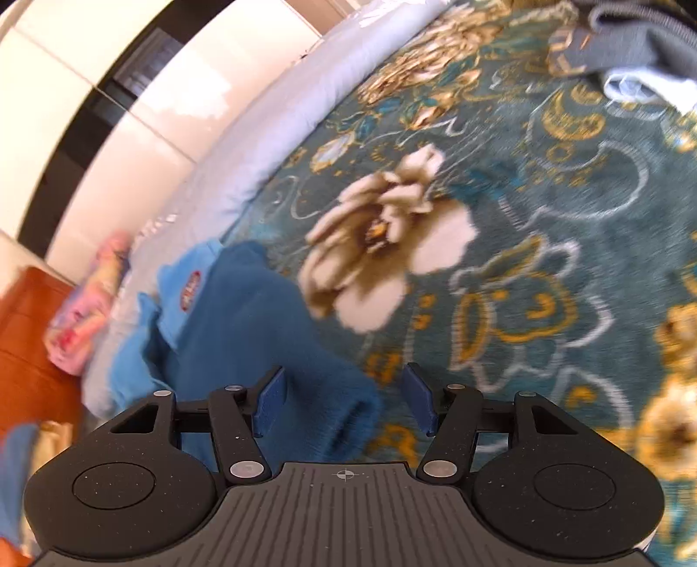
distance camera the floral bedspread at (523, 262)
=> approx. 14.1 centimetres
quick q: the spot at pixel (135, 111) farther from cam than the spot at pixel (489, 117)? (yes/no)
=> yes
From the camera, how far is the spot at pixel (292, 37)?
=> approx. 138.1 centimetres
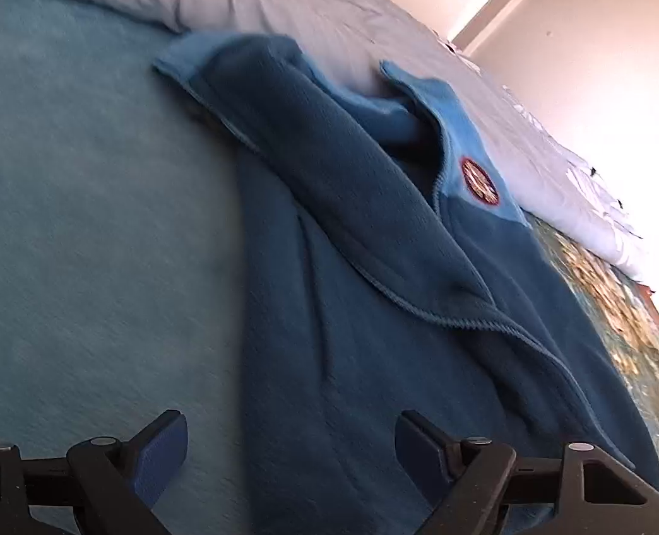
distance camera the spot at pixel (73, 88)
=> approx. 24.2 centimetres
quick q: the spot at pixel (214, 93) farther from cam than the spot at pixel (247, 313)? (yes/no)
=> yes
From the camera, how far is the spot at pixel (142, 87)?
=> approx. 28.6 centimetres
